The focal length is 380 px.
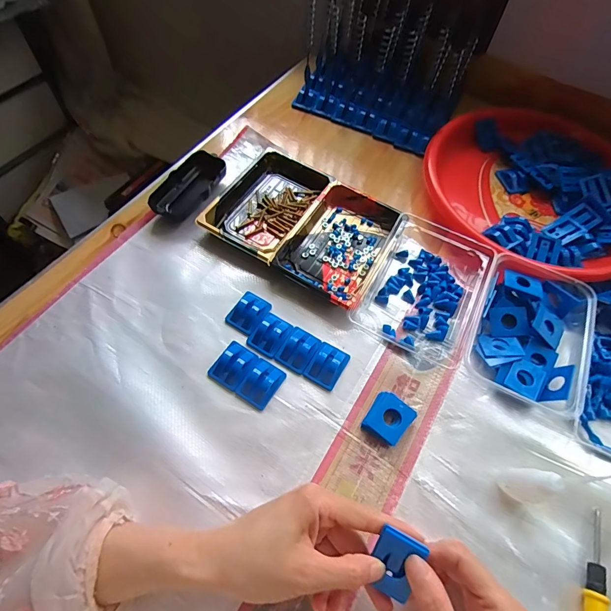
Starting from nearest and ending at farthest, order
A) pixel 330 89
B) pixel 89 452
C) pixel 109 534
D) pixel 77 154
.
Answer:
1. pixel 109 534
2. pixel 89 452
3. pixel 330 89
4. pixel 77 154

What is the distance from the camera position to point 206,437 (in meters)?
0.351

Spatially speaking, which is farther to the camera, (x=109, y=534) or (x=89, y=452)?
(x=89, y=452)

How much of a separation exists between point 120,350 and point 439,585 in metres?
0.339

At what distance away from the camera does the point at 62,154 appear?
106.5cm

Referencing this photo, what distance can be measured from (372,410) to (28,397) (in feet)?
1.073

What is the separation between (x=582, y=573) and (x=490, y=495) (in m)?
0.086

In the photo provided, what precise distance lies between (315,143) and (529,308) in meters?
0.373

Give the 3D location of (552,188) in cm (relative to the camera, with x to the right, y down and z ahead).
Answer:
(34.3, -16.3, 52.4)

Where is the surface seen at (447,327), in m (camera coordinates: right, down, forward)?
(0.158, 0.024, 0.418)

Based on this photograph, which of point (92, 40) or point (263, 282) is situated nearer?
point (263, 282)

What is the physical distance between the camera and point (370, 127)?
0.587 metres

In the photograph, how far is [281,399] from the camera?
0.374 meters

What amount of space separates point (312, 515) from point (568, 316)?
36.8cm

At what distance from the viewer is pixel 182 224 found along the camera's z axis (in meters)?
0.471

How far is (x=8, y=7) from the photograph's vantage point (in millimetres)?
786

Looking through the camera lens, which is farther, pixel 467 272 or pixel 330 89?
pixel 330 89

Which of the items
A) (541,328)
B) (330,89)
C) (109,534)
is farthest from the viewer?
(330,89)

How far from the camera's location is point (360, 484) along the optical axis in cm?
34.0

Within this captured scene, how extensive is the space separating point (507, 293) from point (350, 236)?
0.640ft

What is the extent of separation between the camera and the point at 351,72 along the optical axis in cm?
62.2

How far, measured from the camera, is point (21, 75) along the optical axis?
2.958 ft

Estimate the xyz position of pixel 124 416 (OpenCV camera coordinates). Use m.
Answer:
(-0.169, 0.104, 0.352)
